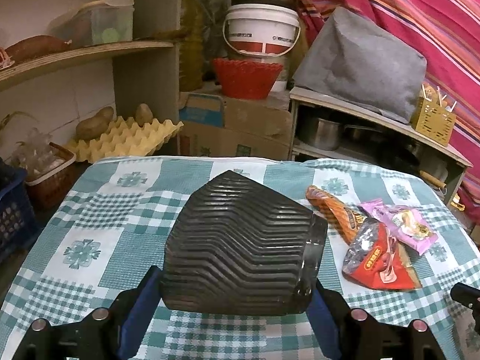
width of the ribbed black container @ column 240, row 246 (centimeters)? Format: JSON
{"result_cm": 7.3}
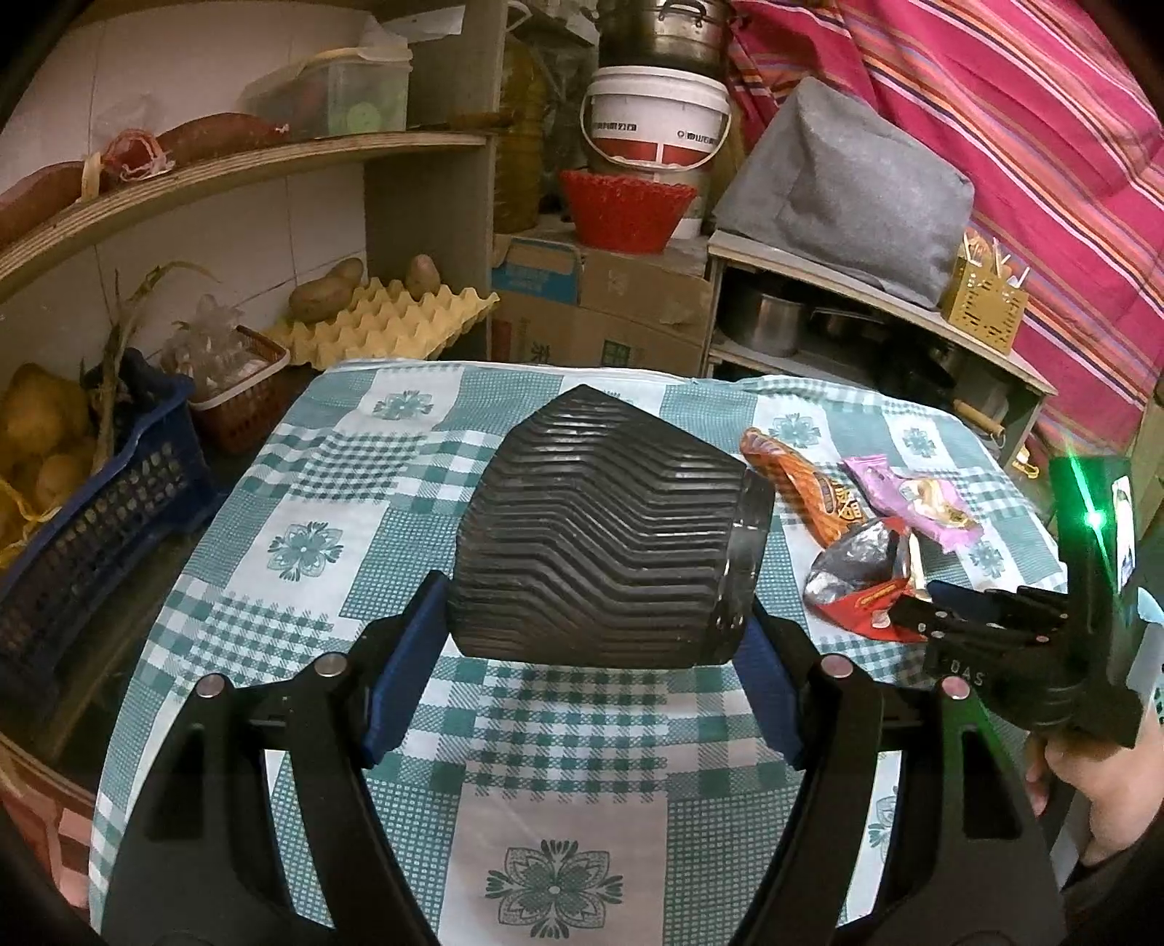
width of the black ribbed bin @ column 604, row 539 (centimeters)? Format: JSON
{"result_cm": 7.1}
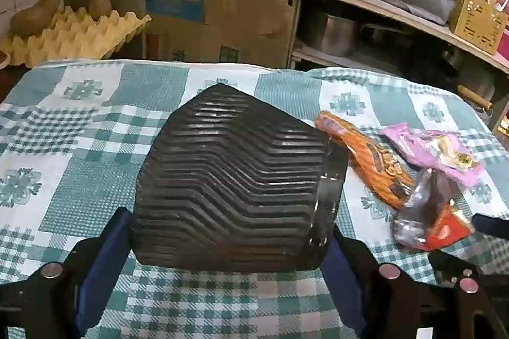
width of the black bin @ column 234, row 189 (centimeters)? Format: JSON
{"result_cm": 7.2}
